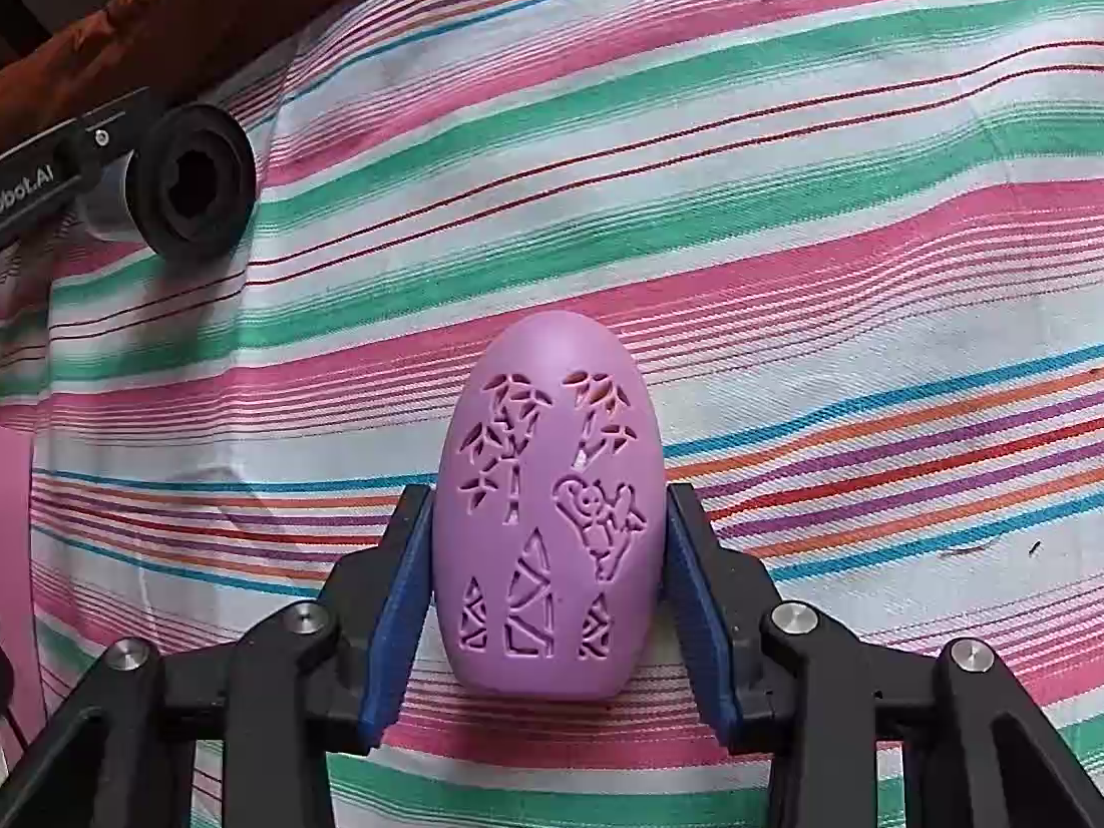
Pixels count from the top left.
1. Would the purple carved egg @ (553, 493) make it through a 100mm-wide passage? (yes/no)
Yes
2. What's the range from the camera to the purple carved egg @ (553, 493)? [millimeters]
Depth: 101mm.
